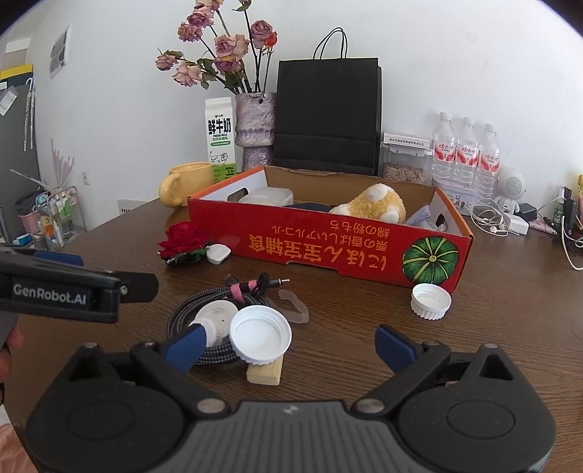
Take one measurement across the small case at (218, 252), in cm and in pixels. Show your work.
Physical size ≈ 3.1 cm
Edges: (206, 258), (230, 248)
Apparent size = √((230 - 206)² + (258 - 248)²) = 26 px
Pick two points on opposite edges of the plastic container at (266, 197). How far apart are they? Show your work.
Physical size ≈ 7.3 cm
Edges: (248, 194), (293, 198)
Apparent size = √((293 - 248)² + (198 - 194)²) = 45 px
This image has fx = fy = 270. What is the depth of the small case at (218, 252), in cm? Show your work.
Depth = focal length · physical size / apparent size = 270 · 3.1 / 26 = 32.2 cm
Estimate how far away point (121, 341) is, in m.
0.195
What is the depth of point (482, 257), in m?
0.337
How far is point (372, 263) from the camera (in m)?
0.271
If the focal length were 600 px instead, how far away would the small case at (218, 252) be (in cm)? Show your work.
Depth = focal length · physical size / apparent size = 600 · 3.1 / 26 = 71.5 cm
